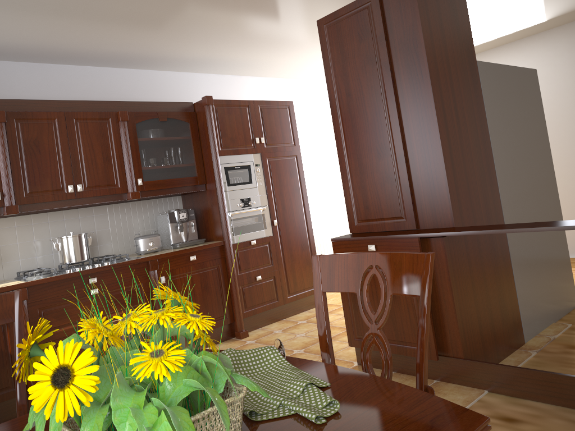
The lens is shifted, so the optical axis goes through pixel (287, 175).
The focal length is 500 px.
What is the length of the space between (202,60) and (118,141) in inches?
47.1

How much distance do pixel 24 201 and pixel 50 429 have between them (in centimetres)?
312

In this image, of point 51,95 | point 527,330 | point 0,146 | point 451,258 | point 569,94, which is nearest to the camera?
point 451,258

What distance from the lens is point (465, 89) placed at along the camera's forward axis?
2.92 m

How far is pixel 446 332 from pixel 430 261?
1.84 metres

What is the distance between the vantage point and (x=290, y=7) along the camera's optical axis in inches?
141

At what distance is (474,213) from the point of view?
2805mm

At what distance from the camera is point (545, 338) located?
303cm

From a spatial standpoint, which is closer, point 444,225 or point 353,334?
point 444,225

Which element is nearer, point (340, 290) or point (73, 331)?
point (340, 290)

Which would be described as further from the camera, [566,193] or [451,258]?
[566,193]

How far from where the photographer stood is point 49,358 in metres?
0.56

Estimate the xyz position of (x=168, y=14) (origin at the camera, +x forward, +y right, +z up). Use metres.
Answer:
(3.37, -0.81, 1.10)

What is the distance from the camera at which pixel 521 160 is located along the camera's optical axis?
3301mm

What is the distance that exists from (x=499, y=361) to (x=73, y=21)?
3331 mm

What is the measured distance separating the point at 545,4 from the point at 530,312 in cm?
284

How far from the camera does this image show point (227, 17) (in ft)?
11.8

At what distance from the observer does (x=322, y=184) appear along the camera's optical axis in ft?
19.2

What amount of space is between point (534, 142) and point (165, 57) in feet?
9.86

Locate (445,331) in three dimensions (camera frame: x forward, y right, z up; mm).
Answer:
(2603, 829, -819)

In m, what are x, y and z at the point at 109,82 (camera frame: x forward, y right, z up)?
(4.30, -1.55, 0.81)

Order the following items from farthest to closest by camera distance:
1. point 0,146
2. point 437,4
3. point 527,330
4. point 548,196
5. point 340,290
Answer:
point 548,196
point 0,146
point 527,330
point 437,4
point 340,290

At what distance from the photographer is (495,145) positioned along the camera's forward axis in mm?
3088
